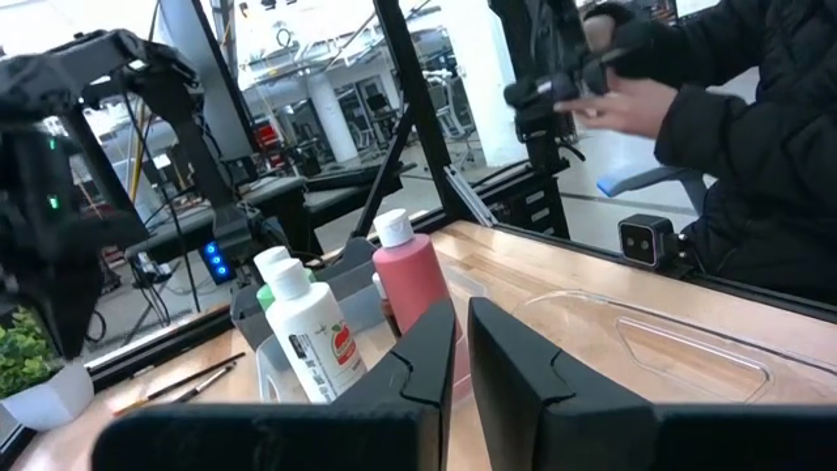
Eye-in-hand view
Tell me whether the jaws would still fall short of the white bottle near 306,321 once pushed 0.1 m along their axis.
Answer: Yep
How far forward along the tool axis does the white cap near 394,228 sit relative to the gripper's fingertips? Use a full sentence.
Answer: The forward offset of the white cap near 394,228 from the gripper's fingertips along the approach axis is 0.24 m.
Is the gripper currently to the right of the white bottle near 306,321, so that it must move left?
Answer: Yep
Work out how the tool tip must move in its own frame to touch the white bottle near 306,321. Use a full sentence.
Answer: The hand-frame displacement from the fingertips to the white bottle near 306,321 is 0.10 m to the left, 0.11 m down and 0.18 m forward.
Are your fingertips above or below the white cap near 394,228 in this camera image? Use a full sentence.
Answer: In the camera image, the fingertips are below the white cap near 394,228.
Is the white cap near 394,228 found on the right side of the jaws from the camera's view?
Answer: Nope
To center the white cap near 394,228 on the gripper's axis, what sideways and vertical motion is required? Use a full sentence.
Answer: In the tool frame, pointing the fingers straight at the white cap near 394,228 calls for a shift of 0.03 m to the left and 0.06 m down.
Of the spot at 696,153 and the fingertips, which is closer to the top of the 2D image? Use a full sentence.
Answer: The spot at 696,153 is closer to the top edge than the fingertips.
